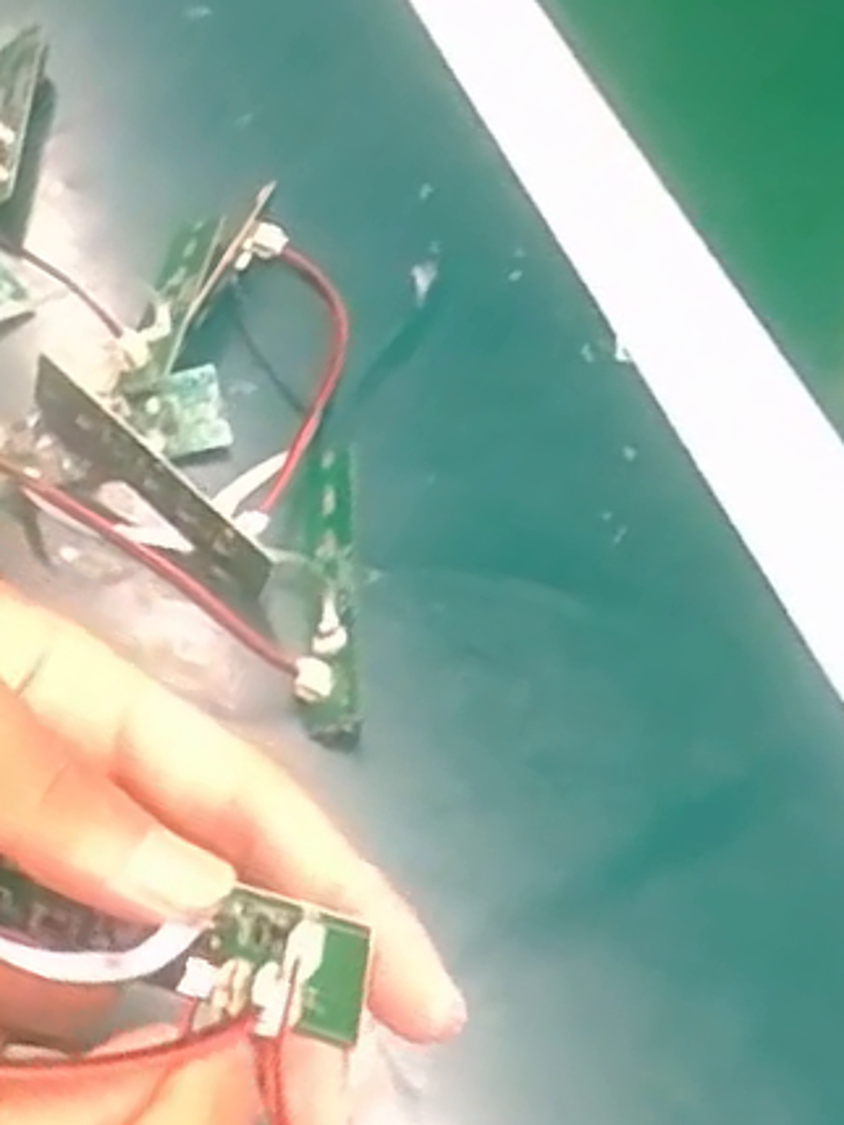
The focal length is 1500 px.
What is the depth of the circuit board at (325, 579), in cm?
37.4
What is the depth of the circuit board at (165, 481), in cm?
38.0
